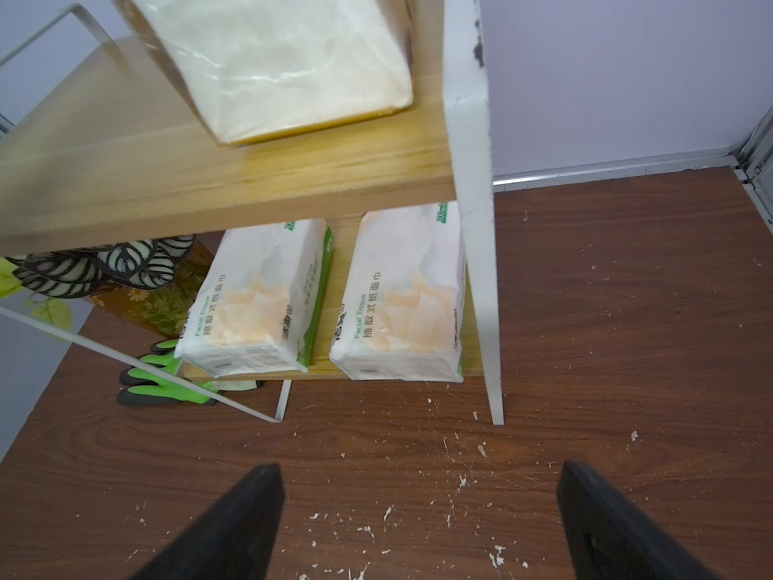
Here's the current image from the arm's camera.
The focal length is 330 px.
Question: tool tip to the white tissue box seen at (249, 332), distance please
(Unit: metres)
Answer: 0.198 m, roughly.

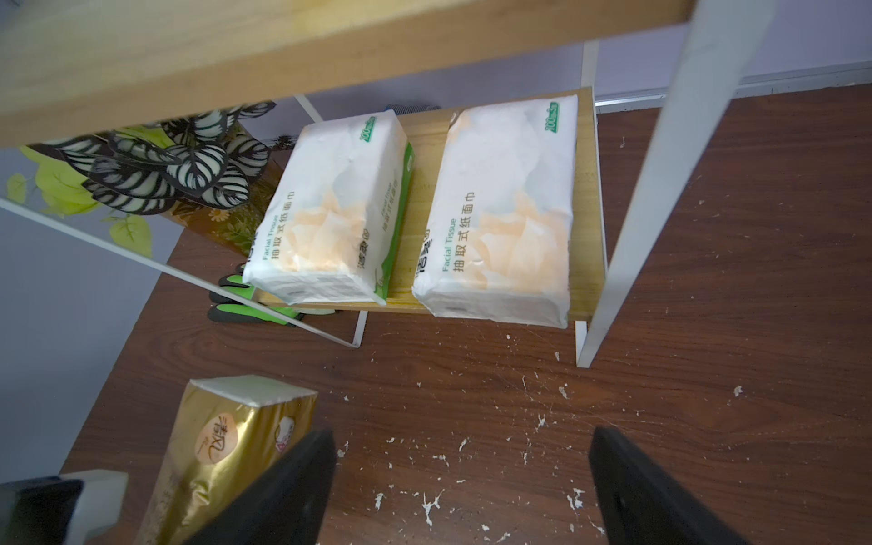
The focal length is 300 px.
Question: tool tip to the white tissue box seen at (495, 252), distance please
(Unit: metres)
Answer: 0.102 m, roughly.

